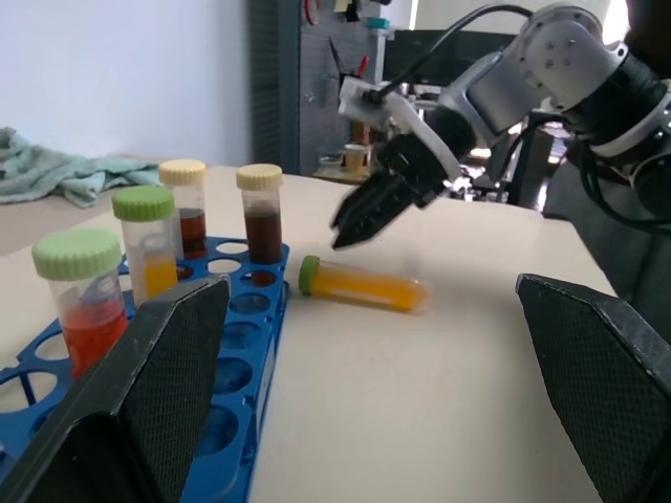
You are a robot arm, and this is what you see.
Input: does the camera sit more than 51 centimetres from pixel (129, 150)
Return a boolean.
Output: true
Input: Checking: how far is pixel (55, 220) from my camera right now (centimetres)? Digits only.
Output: 50
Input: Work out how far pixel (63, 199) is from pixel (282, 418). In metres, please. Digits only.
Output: 0.51
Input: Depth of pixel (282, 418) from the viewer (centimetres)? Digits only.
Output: 24
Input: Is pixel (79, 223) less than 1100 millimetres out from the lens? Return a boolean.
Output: true
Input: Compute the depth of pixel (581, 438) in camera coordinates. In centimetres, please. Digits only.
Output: 8
